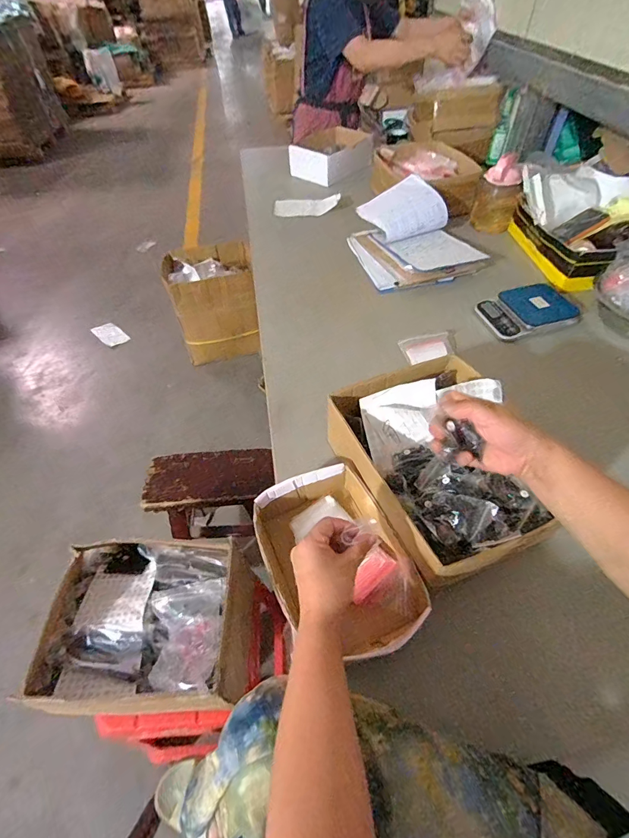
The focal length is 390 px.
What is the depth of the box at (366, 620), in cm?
55.4
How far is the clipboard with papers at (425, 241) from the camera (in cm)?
109.5
